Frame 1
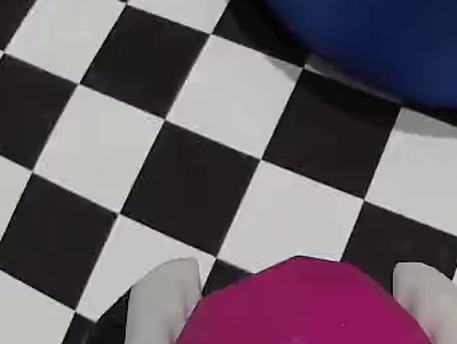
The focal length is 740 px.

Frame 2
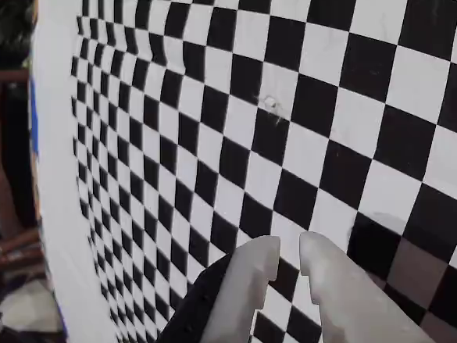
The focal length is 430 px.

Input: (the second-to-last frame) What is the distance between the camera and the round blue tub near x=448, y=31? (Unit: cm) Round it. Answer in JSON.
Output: {"answer_cm": 11}
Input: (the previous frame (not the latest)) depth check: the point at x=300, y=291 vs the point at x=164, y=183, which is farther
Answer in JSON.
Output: {"answer": "point at x=164, y=183"}
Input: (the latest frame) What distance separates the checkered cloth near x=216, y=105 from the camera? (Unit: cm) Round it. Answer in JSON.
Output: {"answer_cm": 21}
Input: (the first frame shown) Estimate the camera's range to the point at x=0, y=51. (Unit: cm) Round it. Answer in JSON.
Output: {"answer_cm": 15}
